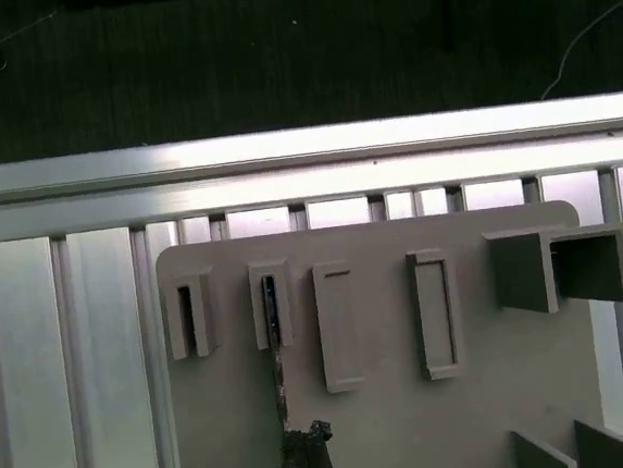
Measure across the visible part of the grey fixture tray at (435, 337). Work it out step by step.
Physical size ≈ 20.7 cm
Edge pixels: (170, 362), (595, 362)
Size in pixels = 595 − 170 = 425 px
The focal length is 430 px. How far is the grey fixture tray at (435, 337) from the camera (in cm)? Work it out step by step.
Depth = focal length × physical size ÷ size in pixels = 430 × 20.7 ÷ 425 = 20.9 cm
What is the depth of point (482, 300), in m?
0.208
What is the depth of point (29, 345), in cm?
20.9
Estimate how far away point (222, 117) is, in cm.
101.4
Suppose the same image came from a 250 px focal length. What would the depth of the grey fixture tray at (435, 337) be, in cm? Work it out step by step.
Depth = focal length × physical size ÷ size in pixels = 250 × 20.7 ÷ 425 = 12.2 cm
